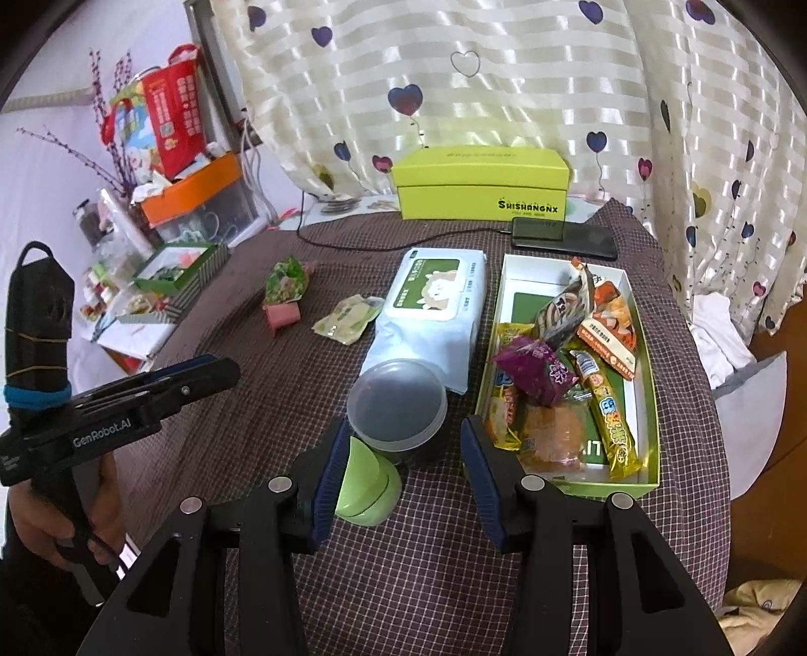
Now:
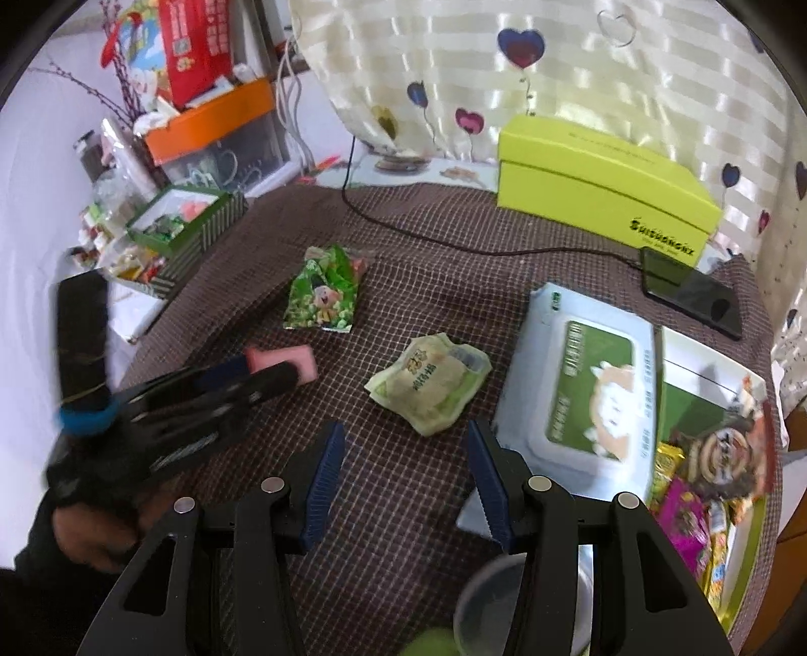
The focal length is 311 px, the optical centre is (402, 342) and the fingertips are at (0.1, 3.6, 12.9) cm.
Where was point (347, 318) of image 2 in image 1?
[300, 292]
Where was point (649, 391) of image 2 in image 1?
[472, 281]
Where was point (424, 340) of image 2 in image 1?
[346, 299]
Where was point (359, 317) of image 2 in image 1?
[310, 297]
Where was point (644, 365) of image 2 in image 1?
[469, 269]
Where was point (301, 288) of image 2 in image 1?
[272, 283]
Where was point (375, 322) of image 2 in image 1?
[320, 299]
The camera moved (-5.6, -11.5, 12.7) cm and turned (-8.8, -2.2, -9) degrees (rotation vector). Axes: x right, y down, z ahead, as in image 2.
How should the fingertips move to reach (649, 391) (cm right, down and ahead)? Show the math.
In image 1: (472, 281)
Lens distortion: too large to triangulate
Depth ≈ 13.5 cm
Right of the camera ≈ 14.2 cm
Down from the camera ≈ 2.8 cm
Offset = (right, down, depth) - fingertips = (14.2, 2.8, 13.5) - (0.1, 3.6, 12.9) = (14.1, -0.8, 0.6) cm
Between the fingers? no
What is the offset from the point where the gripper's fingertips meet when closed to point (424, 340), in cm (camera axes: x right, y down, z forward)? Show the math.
In image 1: (346, 299)
Lens distortion: small
With the camera's turn undone = (346, 299) rotated by (8.8, 2.2, 9) degrees = (368, 242)
Parallax in y = 242 - 340 = -98 px
Pixels from centre = 242 - 342 = -100 px
Depth = (focal length × move down - pixels from centre × move ahead) / parallax = (311 × (-11.5) - (-100) × 12.7) / (-98) = (-3576.5 - (-1270)) / (-98) = -2306.5 / (-98) = 23.5 cm
Right of the camera = (x - centre x) × depth / focal length = (424 - 402) × 23.5 / 311 = 1.7 cm
Down from the camera = (y - centre y) × depth / focal length = (340 - 342) × 23.5 / 311 = -0.2 cm
Offset = (right, down, depth) - fingertips = (1.7, -0.2, 23.5) - (0.1, 3.6, 12.9) = (1.6, -3.8, 10.6) cm
Between the fingers? no
